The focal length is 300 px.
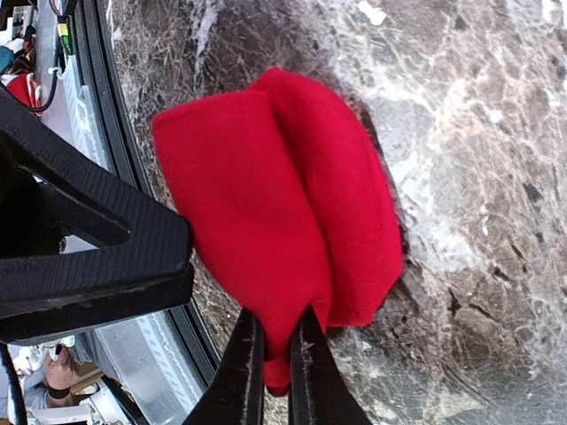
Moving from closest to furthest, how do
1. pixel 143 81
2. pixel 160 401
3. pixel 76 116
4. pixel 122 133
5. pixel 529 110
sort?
1. pixel 529 110
2. pixel 143 81
3. pixel 122 133
4. pixel 76 116
5. pixel 160 401

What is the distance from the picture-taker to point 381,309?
8.1 centimetres

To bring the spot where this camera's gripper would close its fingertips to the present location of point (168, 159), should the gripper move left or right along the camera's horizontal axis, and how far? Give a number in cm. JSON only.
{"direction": "left", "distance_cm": 2.8}

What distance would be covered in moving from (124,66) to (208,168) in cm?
12.5

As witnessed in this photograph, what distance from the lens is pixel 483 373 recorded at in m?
0.063

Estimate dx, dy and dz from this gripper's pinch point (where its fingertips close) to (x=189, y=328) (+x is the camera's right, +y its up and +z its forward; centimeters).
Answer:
(-5.4, -4.2, 9.3)

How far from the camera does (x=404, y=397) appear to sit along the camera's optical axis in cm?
8.3

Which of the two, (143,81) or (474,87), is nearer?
(474,87)

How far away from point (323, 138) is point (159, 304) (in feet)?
0.241

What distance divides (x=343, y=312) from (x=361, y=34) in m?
0.073

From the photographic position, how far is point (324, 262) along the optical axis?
2.99 inches

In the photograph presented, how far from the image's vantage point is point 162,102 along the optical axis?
12.7 cm

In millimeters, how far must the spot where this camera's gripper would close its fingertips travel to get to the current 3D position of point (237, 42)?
87

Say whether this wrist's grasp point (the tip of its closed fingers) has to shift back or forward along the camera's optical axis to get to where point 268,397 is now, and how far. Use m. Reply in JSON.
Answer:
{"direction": "forward", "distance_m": 0.058}

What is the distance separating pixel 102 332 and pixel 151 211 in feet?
1.655

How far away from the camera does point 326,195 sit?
0.073m

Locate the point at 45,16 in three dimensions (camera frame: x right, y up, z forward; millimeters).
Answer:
(-333, 286, 288)

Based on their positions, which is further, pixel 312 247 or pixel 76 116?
pixel 76 116

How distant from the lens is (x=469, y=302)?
0.207ft

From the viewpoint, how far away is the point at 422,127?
0.201 ft

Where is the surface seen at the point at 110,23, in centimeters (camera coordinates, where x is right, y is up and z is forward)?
(-10.6, 12.3, 15.0)

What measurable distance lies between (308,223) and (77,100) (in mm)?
239

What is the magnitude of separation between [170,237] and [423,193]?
0.062 m

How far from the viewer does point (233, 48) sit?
0.091m

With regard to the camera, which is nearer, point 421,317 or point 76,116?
point 421,317

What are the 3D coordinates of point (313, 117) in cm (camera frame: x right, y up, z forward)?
(0.9, 2.3, 7.0)

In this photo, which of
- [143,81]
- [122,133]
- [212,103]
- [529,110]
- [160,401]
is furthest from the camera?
[160,401]
